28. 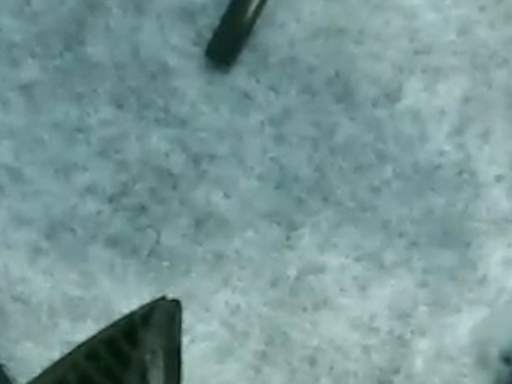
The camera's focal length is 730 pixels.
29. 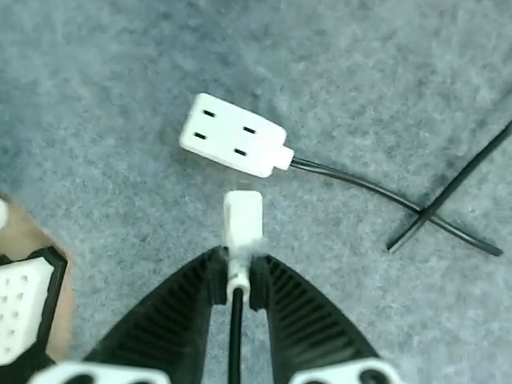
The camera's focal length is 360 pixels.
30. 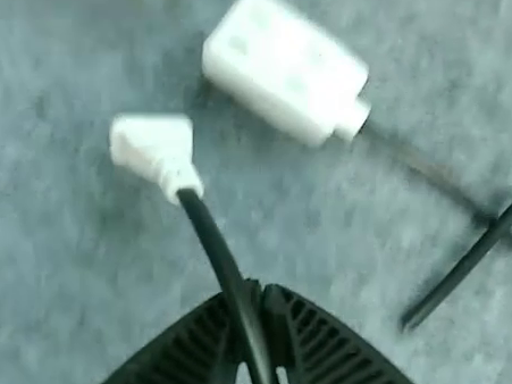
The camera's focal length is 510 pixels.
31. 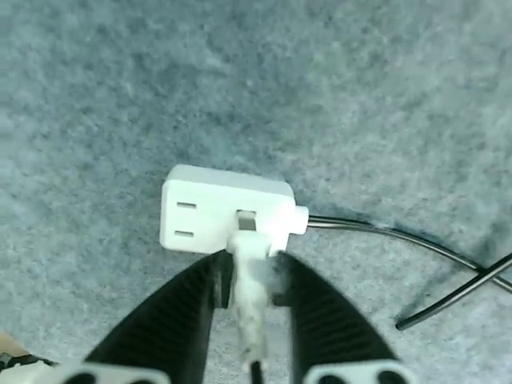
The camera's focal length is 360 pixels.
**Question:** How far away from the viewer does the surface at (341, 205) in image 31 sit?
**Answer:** 12.0 cm.

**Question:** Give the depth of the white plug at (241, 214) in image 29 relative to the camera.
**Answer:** 13.2 cm.

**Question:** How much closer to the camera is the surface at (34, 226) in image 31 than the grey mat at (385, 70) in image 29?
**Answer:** 6.7 cm.

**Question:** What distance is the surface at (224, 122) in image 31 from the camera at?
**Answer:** 10.4 cm.

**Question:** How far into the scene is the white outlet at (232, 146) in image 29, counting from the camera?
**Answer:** 18.1 cm.

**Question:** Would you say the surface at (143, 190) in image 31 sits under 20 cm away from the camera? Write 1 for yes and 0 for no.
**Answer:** 1

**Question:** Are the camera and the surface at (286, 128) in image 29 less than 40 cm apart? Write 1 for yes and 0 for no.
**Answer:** 1

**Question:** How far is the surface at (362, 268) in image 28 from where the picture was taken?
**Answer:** 13.2 cm.

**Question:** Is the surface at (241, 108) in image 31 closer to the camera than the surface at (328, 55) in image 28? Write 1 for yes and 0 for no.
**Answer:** 1

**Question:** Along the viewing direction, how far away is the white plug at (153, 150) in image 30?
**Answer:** 14.0 cm.

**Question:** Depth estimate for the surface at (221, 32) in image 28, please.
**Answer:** 12.2 cm.

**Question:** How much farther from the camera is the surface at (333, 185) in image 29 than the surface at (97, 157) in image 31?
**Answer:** 8.9 cm.

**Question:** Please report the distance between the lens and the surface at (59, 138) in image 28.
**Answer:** 12.6 cm.

